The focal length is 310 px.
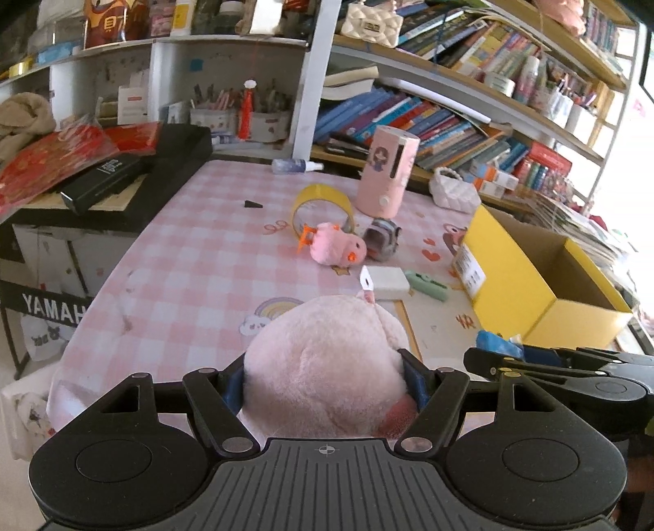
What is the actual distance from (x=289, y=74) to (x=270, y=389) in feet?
3.00

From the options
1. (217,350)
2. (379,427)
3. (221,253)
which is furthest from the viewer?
(221,253)

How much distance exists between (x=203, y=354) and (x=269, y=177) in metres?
0.44

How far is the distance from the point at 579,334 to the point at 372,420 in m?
0.36

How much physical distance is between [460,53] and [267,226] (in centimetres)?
65.3

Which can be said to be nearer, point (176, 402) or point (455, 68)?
point (176, 402)

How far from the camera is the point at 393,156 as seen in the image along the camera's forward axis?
47.1cm

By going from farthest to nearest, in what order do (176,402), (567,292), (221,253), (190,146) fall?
(190,146), (567,292), (221,253), (176,402)

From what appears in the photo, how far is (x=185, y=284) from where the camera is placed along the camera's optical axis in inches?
12.82

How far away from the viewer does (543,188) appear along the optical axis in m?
0.75

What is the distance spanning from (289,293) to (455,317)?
217 millimetres

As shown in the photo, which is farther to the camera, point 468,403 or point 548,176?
point 548,176

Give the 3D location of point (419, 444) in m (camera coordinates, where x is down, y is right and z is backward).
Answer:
(0.036, 0.021, -0.060)

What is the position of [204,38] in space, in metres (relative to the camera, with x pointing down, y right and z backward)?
(-0.574, -0.292, -0.502)

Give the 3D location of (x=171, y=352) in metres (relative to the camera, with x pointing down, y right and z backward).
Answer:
(0.065, -0.148, -0.257)

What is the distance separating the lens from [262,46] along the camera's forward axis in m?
0.68

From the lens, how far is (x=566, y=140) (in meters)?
0.65

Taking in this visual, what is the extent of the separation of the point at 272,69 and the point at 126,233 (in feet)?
2.14

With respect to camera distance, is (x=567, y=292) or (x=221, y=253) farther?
(x=567, y=292)

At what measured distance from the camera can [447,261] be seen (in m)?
0.49

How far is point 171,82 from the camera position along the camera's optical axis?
0.64m

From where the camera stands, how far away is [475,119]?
2.210ft

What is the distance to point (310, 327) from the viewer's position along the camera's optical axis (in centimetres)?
11.6
